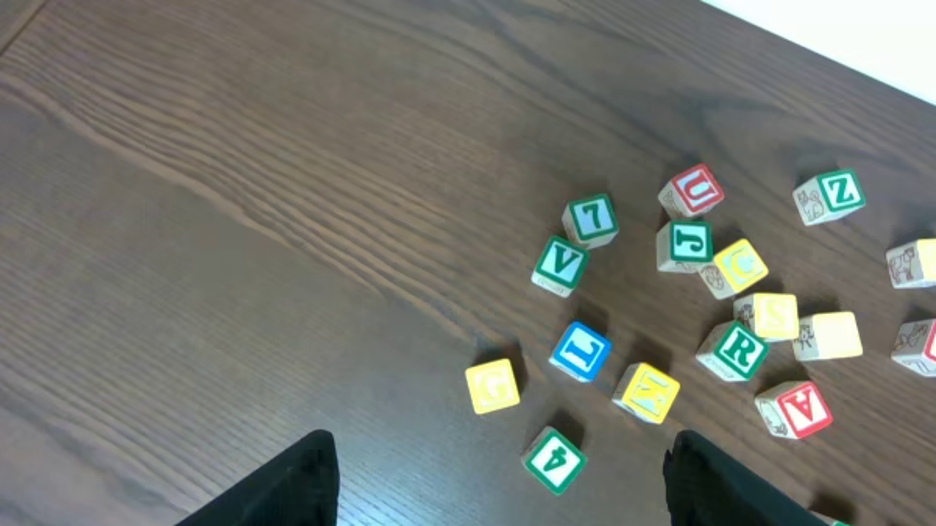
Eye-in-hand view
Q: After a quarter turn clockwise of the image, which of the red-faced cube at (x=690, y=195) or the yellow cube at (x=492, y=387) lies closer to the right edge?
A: the red-faced cube
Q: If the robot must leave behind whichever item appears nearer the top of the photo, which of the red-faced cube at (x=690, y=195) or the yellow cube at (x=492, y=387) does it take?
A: the yellow cube
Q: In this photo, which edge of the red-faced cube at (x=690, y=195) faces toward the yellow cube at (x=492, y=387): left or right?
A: left
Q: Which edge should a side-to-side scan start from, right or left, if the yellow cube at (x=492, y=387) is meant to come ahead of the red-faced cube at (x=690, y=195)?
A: left
